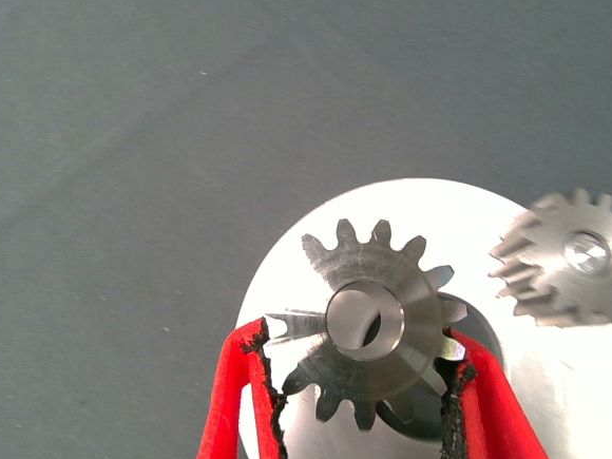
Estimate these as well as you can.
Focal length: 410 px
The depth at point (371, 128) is 16.8 centimetres.
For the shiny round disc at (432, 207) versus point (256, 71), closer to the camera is the shiny round disc at (432, 207).
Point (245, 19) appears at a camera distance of 18.4 centimetres.
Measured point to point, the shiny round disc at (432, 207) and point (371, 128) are 4.2 centimetres apart.
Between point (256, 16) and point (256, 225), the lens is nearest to point (256, 225).
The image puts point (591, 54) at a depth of 17.7 centimetres.
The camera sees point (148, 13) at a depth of 18.6 centimetres.
